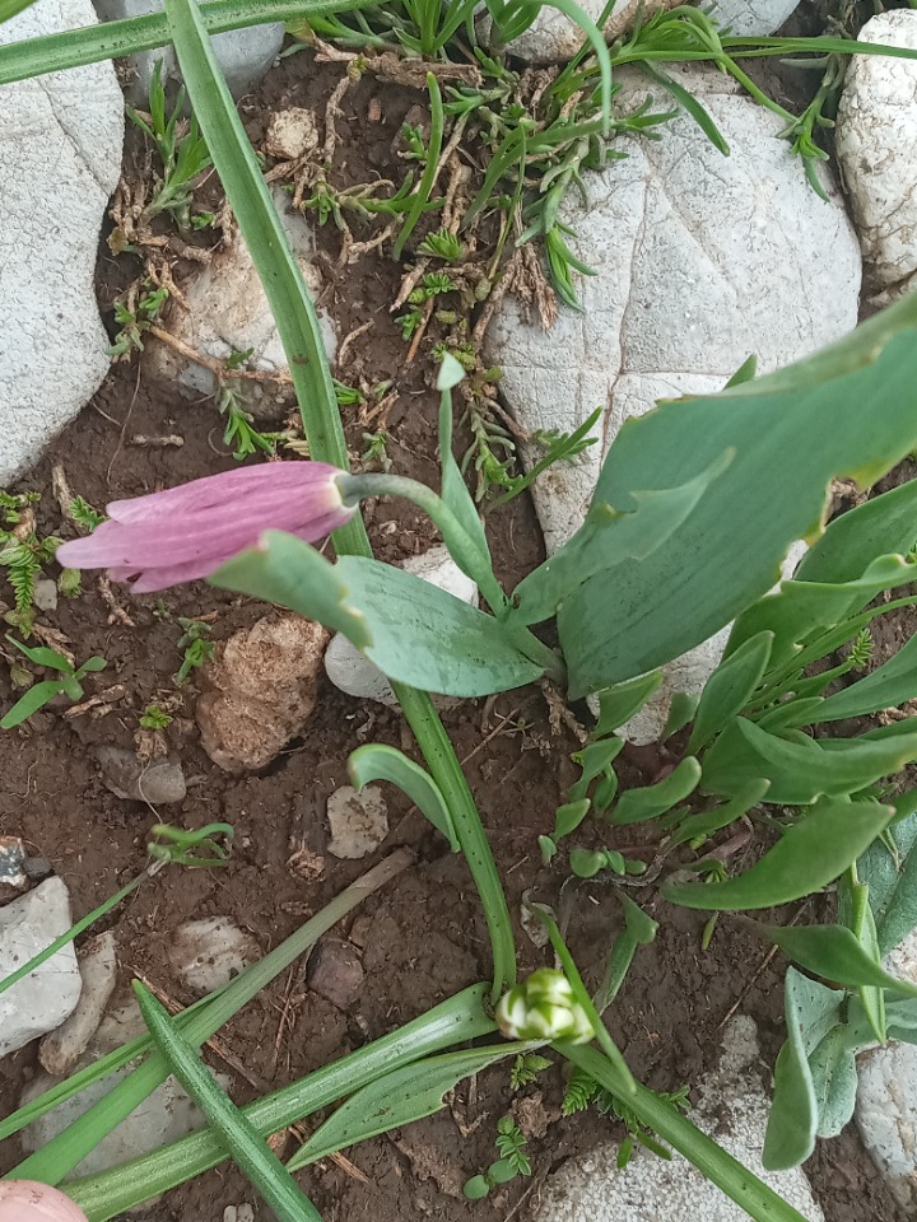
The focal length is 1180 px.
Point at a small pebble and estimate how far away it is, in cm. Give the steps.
Pixel: (357, 821)
Edge pixels: (348, 858), (367, 786)
Apparent size = sqrt((367 - 348)**2 + (858 - 786)**2) = 74 px
Real size ~ 1.3 cm
Depth = focal length * real size / apparent size = 1180 * 1.3 / 74 = 20.7 cm
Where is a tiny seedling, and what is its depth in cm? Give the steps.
Pixel: (172, 153)
Edge pixels: (158, 60), (185, 231)
Apparent size = sqrt((185 - 158)**2 + (231 - 60)**2) = 173 px
Real size ~ 2.9 cm
Depth = focal length * real size / apparent size = 1180 * 2.9 / 173 = 19.8 cm
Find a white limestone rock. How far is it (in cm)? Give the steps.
Pixel: (676, 293)
Edge pixels: (544, 532), (778, 125)
Apparent size = sqrt((778 - 544)**2 + (532 - 125)**2) = 469 px
Real size ~ 8.2 cm
Depth = focal length * real size / apparent size = 1180 * 8.2 / 469 = 20.6 cm
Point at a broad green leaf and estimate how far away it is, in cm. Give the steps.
Pixel: (383, 615)
Edge pixels: (241, 554), (534, 679)
Apparent size = sqrt((534 - 241)**2 + (679 - 554)**2) = 319 px
Real size ~ 4.0 cm
Depth = focal length * real size / apparent size = 1180 * 4.0 / 319 = 14.8 cm
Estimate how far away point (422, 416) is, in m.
0.205
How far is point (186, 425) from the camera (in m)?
0.202
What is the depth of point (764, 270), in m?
0.206
